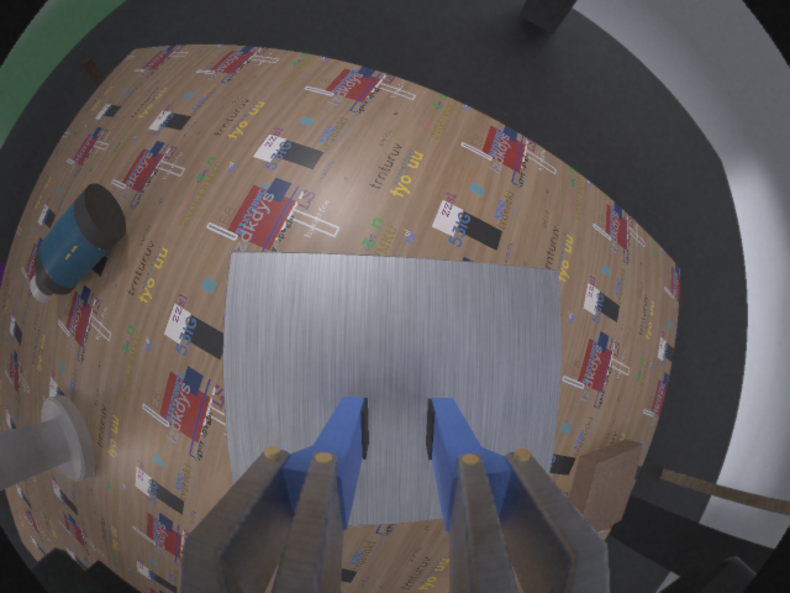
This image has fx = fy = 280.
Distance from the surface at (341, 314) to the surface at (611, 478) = 28.8cm
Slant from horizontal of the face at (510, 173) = 0 degrees
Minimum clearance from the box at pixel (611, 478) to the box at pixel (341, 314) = 7.8cm
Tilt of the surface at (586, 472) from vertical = 0 degrees
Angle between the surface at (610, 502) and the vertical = 90 degrees
